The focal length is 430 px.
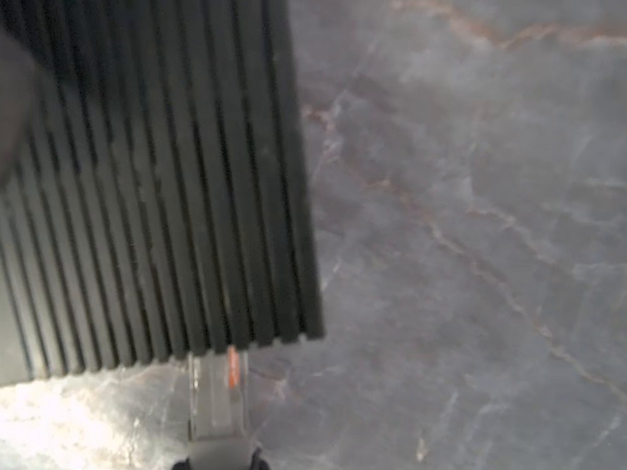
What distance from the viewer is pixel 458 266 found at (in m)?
0.106

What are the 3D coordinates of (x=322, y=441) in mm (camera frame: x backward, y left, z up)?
(-106, -1, -47)

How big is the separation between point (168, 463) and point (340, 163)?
7.8cm

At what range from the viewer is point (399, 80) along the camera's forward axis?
0.096 meters

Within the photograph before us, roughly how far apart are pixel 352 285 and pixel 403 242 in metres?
0.014

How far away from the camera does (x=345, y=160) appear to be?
0.096 metres

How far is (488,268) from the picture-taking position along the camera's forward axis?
107 millimetres

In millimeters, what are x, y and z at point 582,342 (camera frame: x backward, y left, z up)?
(-116, -60, -24)

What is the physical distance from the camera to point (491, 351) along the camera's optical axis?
0.365ft

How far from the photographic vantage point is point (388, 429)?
11.0 centimetres

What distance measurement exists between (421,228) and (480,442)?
0.173 ft

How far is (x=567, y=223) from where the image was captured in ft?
0.359

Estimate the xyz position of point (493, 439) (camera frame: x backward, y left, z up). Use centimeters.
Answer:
(-11.6, -4.2, -4.7)

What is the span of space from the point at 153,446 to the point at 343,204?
70mm

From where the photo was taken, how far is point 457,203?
0.338 ft

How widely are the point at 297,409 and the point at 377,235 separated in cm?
4.3

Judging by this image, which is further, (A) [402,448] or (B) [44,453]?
(A) [402,448]

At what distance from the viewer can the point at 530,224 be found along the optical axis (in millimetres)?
108
